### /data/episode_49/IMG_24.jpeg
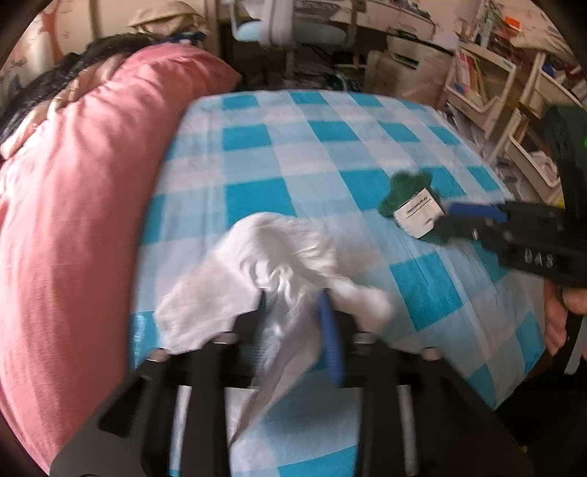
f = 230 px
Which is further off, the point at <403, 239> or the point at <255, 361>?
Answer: The point at <403, 239>.
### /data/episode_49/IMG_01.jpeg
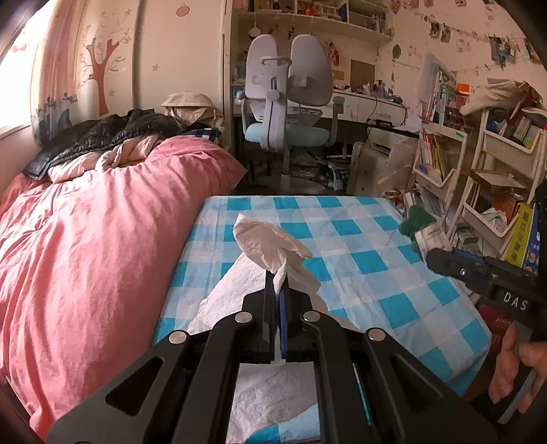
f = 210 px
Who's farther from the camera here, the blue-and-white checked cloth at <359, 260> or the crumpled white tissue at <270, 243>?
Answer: The blue-and-white checked cloth.
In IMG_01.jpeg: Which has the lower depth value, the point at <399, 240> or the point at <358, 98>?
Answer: The point at <399, 240>.
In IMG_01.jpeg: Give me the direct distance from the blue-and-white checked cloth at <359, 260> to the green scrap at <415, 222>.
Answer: Around 20.9 cm.
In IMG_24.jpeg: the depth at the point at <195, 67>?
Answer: Around 36.6 cm.
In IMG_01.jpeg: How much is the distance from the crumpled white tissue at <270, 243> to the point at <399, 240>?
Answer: Around 38.6 cm.
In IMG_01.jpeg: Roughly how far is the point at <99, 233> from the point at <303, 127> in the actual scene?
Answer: Around 80.2 cm.
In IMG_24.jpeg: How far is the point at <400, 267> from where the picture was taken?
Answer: Around 16.3 cm.
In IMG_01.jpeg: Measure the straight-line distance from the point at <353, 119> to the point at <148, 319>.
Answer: Around 146.9 cm.
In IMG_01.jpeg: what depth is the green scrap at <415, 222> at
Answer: Around 15.0 cm.
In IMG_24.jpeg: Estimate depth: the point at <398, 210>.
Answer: Around 17.2 cm.
